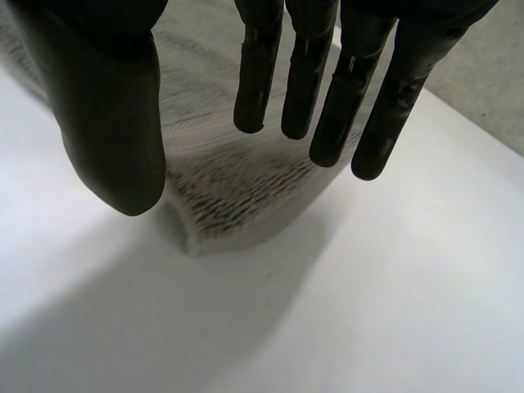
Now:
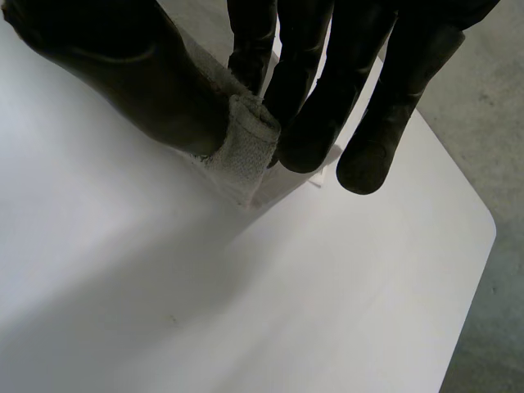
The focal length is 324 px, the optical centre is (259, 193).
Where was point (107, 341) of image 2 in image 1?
out of view
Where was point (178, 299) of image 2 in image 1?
out of view
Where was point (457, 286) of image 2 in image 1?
out of view
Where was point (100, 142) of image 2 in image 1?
[57, 292]
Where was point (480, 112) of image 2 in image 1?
out of view
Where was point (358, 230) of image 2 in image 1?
[521, 295]
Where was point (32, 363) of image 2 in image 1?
out of view
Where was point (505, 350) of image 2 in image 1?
out of view
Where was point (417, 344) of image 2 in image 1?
out of view
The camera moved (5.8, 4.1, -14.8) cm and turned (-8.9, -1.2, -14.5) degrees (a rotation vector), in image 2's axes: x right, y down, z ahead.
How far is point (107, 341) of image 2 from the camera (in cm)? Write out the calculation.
Same point in image 1: out of view, so can't triangulate
Depth ~ 21.8 cm
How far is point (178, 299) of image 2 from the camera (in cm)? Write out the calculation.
Same point in image 1: out of view, so can't triangulate
Depth ~ 25.2 cm
